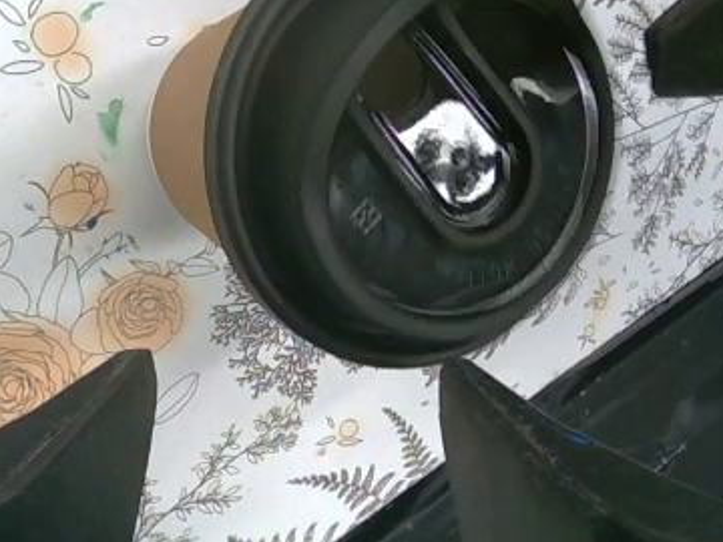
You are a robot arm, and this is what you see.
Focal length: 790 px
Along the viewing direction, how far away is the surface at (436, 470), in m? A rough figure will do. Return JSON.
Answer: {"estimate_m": 0.32}
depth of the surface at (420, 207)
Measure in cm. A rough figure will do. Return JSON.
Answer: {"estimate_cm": 14}
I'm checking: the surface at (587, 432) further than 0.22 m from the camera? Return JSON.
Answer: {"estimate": true}
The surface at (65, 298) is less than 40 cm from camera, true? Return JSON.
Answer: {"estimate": true}
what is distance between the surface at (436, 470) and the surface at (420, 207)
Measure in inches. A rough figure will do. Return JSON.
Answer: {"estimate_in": 8}
